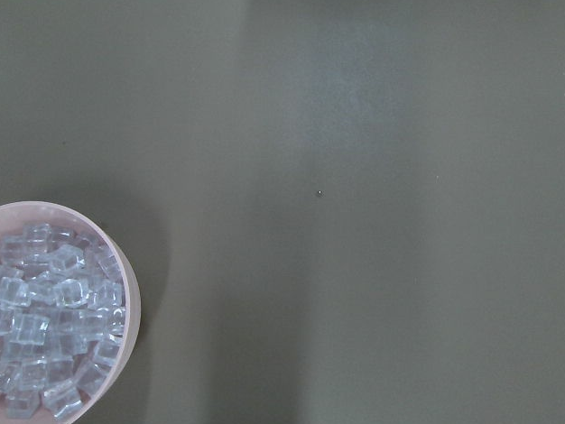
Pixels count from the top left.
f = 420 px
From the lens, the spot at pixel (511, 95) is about 44.9 cm away.
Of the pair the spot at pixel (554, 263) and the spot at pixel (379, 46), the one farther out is the spot at pixel (379, 46).
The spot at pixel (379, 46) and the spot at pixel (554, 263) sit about 29.4 cm from each other.
